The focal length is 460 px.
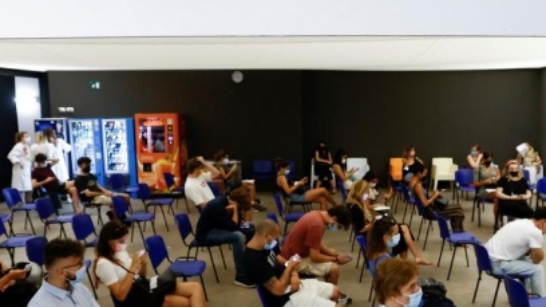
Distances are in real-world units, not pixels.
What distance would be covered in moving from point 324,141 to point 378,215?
622cm

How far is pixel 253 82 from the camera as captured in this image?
37.8ft

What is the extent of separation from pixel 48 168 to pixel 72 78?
3715 mm

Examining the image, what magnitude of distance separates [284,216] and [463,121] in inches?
270

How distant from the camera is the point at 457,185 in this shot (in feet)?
32.6

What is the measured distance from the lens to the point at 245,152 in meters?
11.7

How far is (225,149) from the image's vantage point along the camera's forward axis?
463 inches

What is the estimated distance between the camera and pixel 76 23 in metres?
1.47

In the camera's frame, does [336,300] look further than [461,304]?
No

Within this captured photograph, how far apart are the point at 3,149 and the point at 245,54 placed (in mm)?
7357

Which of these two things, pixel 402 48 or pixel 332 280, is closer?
pixel 332 280

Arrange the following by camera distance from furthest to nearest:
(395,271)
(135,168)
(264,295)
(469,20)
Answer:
(135,168) → (264,295) → (395,271) → (469,20)

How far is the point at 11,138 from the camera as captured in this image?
11.6 meters

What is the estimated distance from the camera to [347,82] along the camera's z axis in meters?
11.7

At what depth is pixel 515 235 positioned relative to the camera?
427 cm

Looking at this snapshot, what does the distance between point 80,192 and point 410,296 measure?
6.71m

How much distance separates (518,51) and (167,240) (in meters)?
6.44

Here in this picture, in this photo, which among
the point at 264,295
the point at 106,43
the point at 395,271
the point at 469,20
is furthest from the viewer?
the point at 106,43

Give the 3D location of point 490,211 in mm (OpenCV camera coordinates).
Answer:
(4560, 1200, 9221)

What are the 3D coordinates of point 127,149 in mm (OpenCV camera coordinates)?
(-3362, -107, 11208)

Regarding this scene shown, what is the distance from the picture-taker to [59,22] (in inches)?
57.9

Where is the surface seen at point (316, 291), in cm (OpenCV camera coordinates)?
(41, 123, 413)

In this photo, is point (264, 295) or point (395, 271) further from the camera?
point (264, 295)
